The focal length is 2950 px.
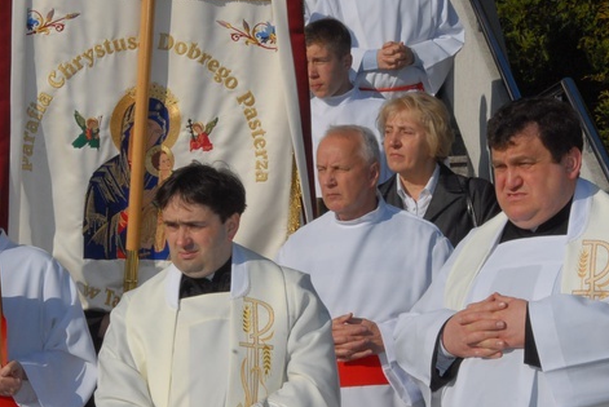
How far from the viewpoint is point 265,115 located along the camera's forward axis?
13090 mm

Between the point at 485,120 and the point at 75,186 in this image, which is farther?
the point at 485,120

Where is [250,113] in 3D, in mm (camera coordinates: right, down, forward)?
(-240, -401, 13063)

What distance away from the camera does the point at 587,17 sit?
76.1 ft

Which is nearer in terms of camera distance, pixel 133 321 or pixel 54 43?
pixel 133 321

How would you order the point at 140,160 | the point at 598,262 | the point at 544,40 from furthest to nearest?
the point at 544,40, the point at 140,160, the point at 598,262

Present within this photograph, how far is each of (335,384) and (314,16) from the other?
276 inches

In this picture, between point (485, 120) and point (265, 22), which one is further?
point (485, 120)

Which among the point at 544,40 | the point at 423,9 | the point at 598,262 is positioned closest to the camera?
the point at 598,262

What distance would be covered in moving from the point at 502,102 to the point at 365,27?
989 mm

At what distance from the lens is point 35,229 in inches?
503

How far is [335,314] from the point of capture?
12.8 meters

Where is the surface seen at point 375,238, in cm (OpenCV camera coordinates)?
(31, 15, 1277)

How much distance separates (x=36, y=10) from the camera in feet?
41.7

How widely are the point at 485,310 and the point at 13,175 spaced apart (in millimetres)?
2988

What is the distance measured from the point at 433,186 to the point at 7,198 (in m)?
2.22

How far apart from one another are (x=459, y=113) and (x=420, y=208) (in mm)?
6093

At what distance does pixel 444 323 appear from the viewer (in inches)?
422

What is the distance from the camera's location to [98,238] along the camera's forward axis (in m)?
12.8

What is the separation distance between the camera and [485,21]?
62.0ft

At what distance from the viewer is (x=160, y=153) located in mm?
12875

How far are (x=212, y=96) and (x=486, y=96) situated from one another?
5.96 metres

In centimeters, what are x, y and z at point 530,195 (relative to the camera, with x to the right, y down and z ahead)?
(82, -3, 1071)
